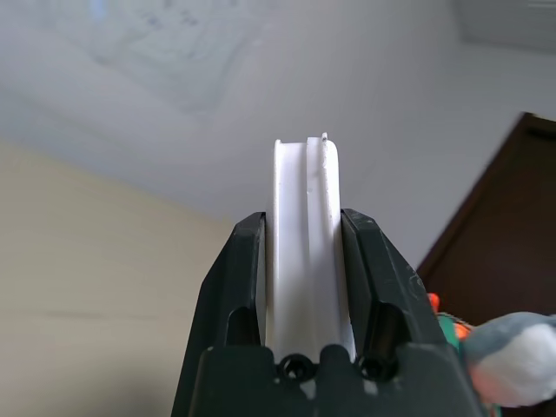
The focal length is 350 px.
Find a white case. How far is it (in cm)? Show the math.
Pixel: (305, 253)
Opposite edges: (271, 251), (341, 245)
Size in the image = √((341 - 271)² + (251 - 245)²) = 70 px
Real size ≈ 2.1 cm
Depth = focal length · real size / size in the image = 350 · 2.1 / 70 = 10.5 cm
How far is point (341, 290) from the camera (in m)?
0.099
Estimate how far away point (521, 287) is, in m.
1.963
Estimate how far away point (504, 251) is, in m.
2.031
